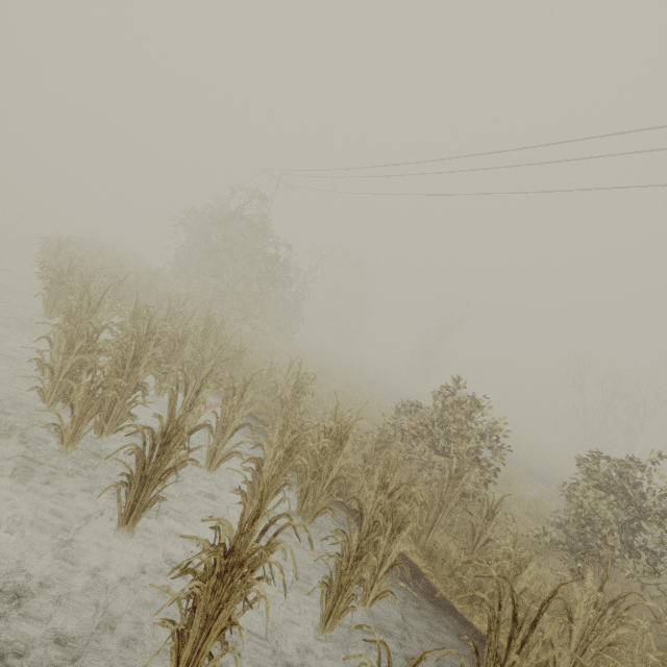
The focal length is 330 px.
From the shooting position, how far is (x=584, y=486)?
6.56 m

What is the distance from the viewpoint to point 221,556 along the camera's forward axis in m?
2.31

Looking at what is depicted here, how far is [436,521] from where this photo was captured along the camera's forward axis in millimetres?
5680

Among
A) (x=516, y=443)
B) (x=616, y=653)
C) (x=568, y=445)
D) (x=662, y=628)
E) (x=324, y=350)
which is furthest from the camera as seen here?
(x=568, y=445)

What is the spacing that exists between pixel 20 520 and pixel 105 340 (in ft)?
8.95

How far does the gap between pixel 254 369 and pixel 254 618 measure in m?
8.45

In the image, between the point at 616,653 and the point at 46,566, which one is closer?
the point at 46,566

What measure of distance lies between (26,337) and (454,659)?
9.95 m

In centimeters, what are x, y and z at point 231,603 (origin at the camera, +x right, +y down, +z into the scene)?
(-73, 195, 241)

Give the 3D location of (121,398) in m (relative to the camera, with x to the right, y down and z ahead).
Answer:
(-3.15, 0.97, 4.95)

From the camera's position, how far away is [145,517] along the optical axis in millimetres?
4055

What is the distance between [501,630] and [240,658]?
3714 mm

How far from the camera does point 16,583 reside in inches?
110

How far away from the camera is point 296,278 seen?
18.8 m

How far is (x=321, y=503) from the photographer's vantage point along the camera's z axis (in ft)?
16.5

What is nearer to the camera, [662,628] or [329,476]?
[329,476]

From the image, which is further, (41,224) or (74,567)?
(41,224)

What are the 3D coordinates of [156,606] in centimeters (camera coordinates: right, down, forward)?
(-164, 252, 309)

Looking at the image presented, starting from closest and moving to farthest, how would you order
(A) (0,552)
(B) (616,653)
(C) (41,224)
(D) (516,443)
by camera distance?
(A) (0,552) → (B) (616,653) → (D) (516,443) → (C) (41,224)

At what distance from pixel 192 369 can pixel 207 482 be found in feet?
11.2

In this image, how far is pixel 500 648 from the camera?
4219 millimetres
